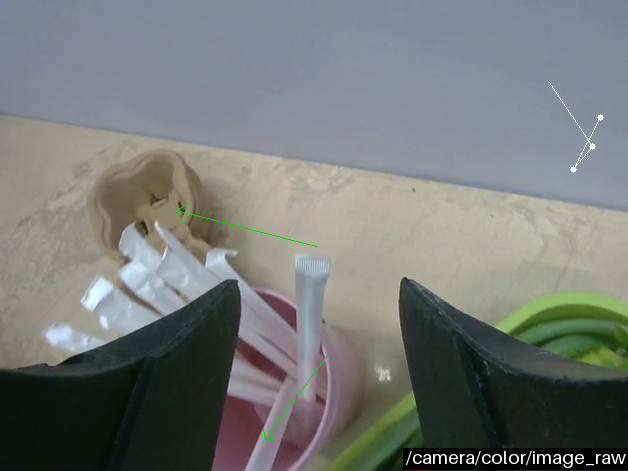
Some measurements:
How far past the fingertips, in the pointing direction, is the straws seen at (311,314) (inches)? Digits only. 0.2
